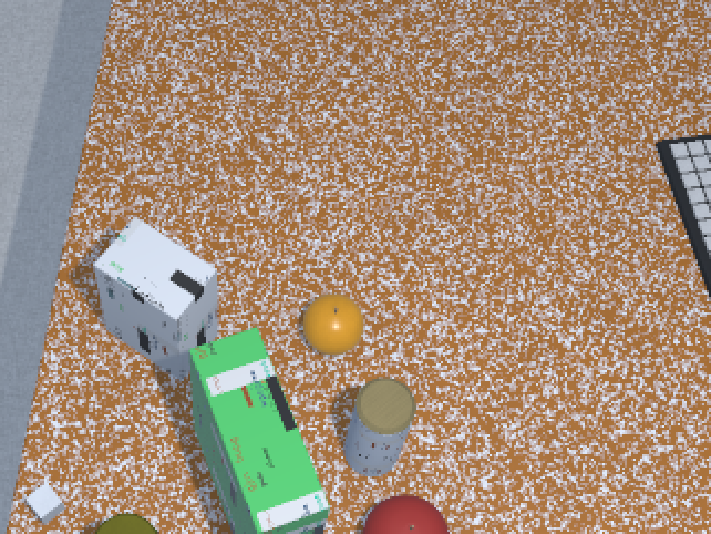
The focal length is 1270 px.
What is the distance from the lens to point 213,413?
1.034 meters

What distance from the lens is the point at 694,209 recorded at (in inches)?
54.34

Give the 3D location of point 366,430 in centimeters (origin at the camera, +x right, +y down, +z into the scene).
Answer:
(0.8, 14.4, 112.7)

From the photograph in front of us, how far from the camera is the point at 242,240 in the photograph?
1334 millimetres

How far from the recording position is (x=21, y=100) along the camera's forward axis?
6.936 ft

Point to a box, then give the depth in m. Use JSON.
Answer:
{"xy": [255, 457], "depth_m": 1.021}

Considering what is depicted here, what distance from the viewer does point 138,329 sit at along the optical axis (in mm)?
1207

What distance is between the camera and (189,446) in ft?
4.036

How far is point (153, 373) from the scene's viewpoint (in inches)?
49.58

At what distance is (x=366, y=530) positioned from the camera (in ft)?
3.806
